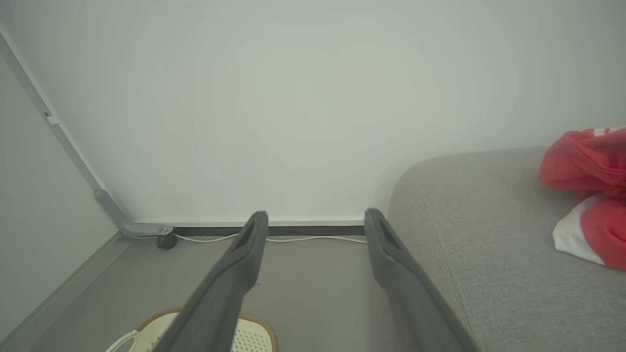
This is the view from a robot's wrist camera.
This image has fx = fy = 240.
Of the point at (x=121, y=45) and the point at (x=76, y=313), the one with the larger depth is the point at (x=76, y=313).
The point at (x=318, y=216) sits 0.813m from the camera.
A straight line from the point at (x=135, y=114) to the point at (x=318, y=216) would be 0.623m long.
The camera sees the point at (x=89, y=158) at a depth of 0.791m.
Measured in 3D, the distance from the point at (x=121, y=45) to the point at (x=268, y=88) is 0.376m.
